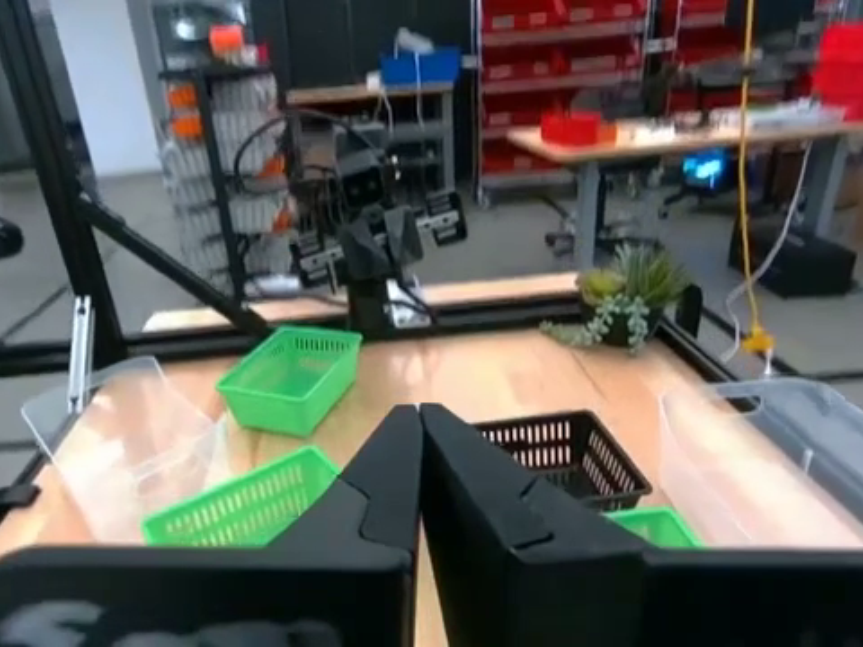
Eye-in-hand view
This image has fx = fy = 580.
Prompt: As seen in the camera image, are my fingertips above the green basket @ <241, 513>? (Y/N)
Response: Y

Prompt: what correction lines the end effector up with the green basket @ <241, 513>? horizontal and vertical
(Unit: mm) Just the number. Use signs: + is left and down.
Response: (106, 252)

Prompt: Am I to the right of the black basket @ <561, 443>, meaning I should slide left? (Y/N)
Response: N

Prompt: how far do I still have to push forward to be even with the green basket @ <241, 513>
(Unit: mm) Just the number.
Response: 292

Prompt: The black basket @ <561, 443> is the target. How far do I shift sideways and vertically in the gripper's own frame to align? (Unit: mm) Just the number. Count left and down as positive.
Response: (-168, 222)

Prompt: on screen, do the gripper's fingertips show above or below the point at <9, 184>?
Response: below

